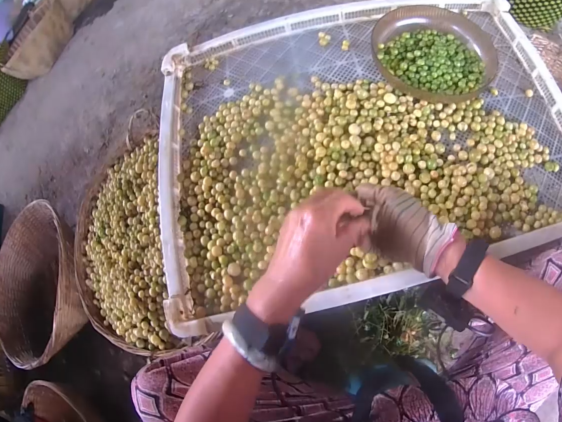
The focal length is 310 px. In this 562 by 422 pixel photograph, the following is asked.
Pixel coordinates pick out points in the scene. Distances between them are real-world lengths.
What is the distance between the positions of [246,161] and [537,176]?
21.03 inches

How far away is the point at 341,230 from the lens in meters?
0.316

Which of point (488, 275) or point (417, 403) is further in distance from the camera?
point (417, 403)

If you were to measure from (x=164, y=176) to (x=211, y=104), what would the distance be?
18.0cm

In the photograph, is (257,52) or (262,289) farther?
(257,52)

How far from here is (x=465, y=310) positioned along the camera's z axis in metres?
0.291

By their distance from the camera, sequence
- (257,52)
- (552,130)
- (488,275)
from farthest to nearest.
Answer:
1. (257,52)
2. (552,130)
3. (488,275)

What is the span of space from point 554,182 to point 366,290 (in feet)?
1.355

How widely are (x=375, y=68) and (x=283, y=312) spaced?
492mm

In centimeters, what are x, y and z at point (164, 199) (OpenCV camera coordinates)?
(-21.0, -2.2, 52.0)

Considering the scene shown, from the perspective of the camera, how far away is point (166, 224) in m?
0.506

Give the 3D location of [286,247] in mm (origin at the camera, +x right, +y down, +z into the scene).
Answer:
(5, 35, 300)

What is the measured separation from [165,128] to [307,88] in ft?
0.927

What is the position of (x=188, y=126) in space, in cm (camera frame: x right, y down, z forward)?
(-19.9, -17.2, 60.3)

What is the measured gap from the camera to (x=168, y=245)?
19.56 inches

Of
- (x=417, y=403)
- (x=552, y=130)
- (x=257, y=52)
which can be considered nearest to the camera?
(x=417, y=403)

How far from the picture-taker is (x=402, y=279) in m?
0.391

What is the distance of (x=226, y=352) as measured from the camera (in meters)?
0.271

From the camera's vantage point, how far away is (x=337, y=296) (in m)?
0.403

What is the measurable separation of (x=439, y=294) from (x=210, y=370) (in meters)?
0.258

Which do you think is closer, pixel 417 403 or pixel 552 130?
pixel 417 403

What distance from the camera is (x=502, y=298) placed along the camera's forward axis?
24.8 centimetres

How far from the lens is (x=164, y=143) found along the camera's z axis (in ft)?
1.817
